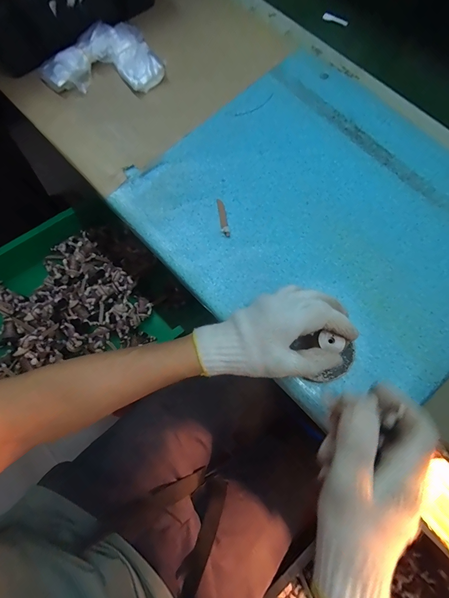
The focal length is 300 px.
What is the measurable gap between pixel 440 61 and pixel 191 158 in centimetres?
86.8

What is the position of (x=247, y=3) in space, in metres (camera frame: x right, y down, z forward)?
(0.040, -0.519, 0.525)

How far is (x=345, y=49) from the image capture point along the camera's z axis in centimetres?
86.9

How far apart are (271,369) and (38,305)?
51.5 cm

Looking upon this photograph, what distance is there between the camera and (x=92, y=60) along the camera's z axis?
0.472 meters

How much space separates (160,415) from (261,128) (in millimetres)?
479

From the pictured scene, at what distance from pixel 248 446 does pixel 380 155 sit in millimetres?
518

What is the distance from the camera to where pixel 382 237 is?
0.402 metres

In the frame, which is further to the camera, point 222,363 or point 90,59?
point 90,59

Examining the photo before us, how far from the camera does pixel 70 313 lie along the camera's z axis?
2.007 ft

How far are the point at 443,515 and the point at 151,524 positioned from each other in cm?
34.3

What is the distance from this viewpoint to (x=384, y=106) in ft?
1.502

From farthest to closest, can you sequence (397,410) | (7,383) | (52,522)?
(52,522)
(7,383)
(397,410)

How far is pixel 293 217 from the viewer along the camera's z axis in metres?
0.414

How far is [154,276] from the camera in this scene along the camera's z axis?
0.630 metres

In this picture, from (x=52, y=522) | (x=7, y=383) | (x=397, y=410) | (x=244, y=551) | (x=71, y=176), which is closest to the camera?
(x=397, y=410)

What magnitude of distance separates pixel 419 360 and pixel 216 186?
34.8 centimetres

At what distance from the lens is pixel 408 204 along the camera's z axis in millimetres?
413

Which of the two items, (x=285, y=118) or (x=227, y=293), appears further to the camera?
(x=285, y=118)

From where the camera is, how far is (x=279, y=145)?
44.3cm

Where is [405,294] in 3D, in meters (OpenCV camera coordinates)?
(0.231, -0.005, 0.380)

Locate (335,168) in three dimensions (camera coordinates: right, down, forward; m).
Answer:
(0.161, -0.189, 0.432)

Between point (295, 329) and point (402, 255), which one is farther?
point (402, 255)
